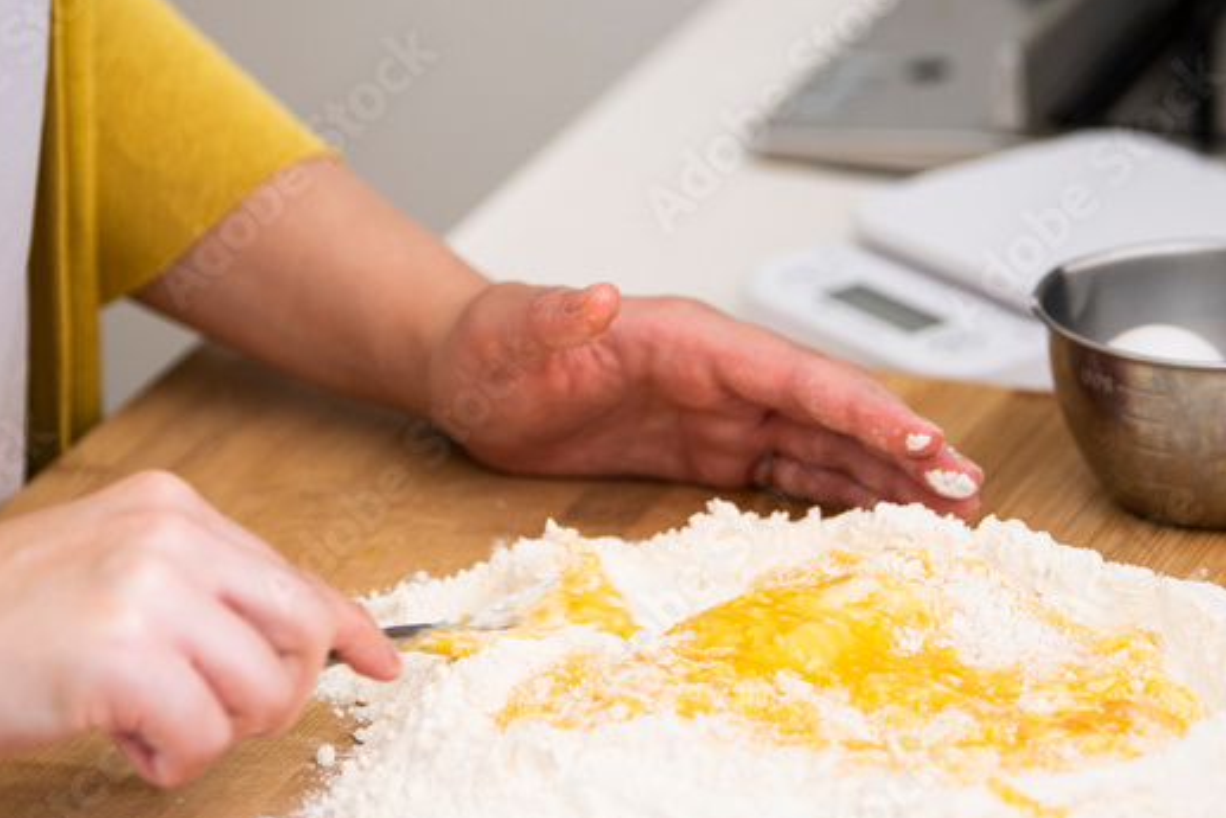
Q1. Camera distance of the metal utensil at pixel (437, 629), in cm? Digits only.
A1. 100.9

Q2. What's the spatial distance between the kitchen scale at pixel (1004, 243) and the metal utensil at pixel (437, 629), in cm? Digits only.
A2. 32.2

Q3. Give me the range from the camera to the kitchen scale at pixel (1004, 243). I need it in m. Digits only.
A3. 1.241

